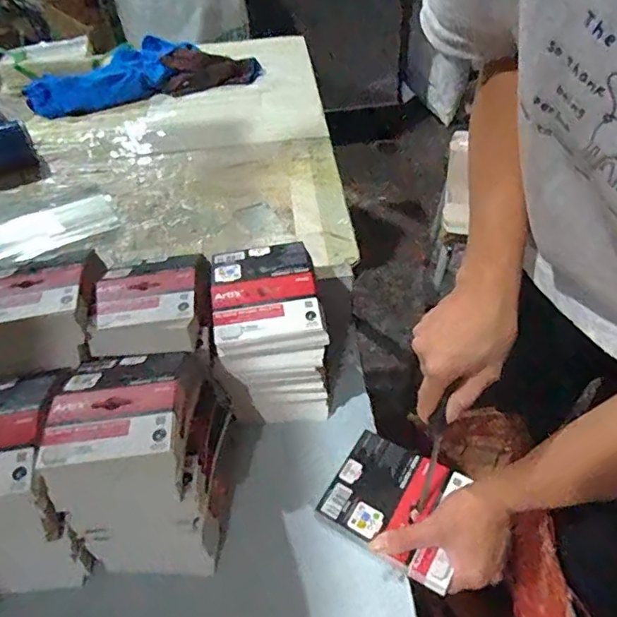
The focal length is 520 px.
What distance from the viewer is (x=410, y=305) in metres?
1.42

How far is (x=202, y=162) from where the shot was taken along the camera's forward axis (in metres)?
0.81

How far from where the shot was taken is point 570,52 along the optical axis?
0.774ft

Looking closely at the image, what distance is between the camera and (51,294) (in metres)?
0.49

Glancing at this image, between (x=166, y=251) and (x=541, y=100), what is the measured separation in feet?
1.67

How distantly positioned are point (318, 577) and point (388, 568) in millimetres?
63

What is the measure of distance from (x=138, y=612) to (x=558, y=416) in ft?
1.70

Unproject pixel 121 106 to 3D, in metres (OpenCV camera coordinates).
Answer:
(-0.342, -0.369, 0.956)

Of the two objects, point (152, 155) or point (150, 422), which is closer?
point (150, 422)

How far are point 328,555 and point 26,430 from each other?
0.917ft

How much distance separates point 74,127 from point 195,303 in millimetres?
597

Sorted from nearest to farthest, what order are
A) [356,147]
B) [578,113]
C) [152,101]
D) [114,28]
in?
1. [578,113]
2. [152,101]
3. [356,147]
4. [114,28]

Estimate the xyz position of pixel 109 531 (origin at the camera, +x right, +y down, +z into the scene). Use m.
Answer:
(-0.167, 0.187, 0.440)

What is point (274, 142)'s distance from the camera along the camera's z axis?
841 mm

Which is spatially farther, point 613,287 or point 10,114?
point 10,114

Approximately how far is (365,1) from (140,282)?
5.215 feet

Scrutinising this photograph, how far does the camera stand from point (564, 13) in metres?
0.23

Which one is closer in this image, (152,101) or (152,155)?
(152,155)

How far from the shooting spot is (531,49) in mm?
255

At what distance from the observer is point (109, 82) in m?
0.95

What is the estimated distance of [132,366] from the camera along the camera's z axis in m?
0.47

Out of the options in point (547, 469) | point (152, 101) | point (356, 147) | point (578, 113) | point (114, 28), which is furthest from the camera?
point (114, 28)

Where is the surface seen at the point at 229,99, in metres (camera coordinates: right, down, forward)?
(-0.147, -0.387, 0.970)
